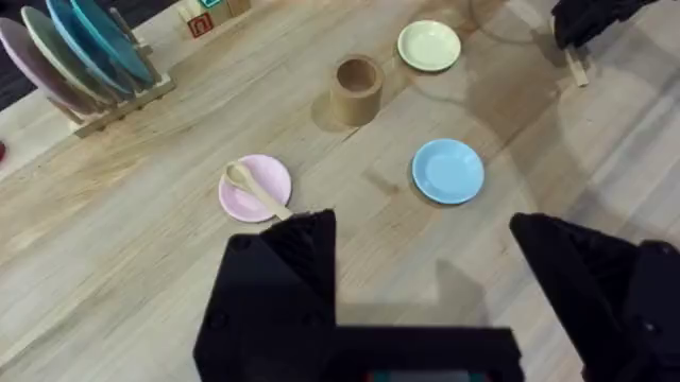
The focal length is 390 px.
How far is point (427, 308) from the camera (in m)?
0.387
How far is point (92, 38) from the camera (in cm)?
38.5
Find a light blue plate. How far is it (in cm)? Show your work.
Position in the image: (447, 162)
Opposite edges: (422, 146), (473, 196)
Span in the image = √((473 − 422)² + (196 − 146)²) = 71 px
True span ≈ 7.8 cm
Distance = focal length × true span ÷ span in the image = 390 × 7.8 ÷ 71 = 42.8 cm
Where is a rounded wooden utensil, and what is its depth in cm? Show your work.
Position in the image: (357, 80)
Opposite edges: (351, 125), (361, 55)
Span in the image = √((361 − 351)² + (125 − 55)²) = 71 px
True span ≈ 7.8 cm
Distance = focal length × true span ÷ span in the image = 390 × 7.8 ÷ 71 = 42.8 cm
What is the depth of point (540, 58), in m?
0.497
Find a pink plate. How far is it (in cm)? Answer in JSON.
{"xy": [241, 205], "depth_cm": 42.0}
